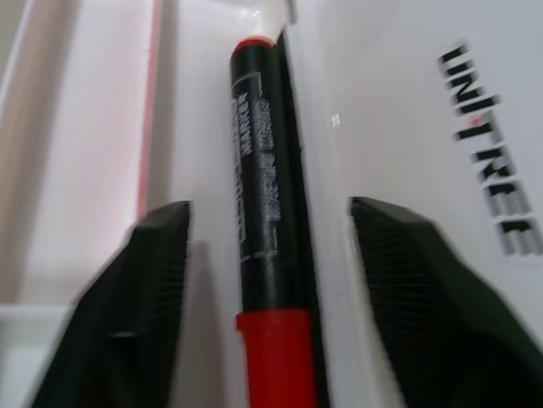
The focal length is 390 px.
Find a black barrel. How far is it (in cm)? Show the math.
Pixel: (266, 211)
Edge pixels: (235, 175), (290, 172)
Span in pixels = √((290 - 235)² + (175 - 172)²) = 55 px
True span ≈ 1.7 cm
Depth = focal length · true span / span in pixels = 390 · 1.7 / 55 = 12.1 cm
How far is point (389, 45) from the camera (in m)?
0.12
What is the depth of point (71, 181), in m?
0.11
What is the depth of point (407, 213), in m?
0.10
